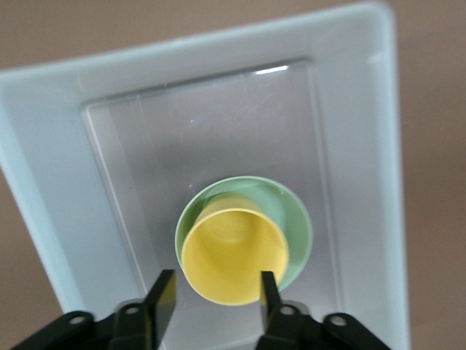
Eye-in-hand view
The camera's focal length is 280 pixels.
Query: The yellow cup, left or right of the fingertips, and how much (millimetres)? Just the number. Use signs: + is right.
Result: 9
Query: i need the depth for the yellow cup
Measure in millimetres. Just the number.
Result: 285
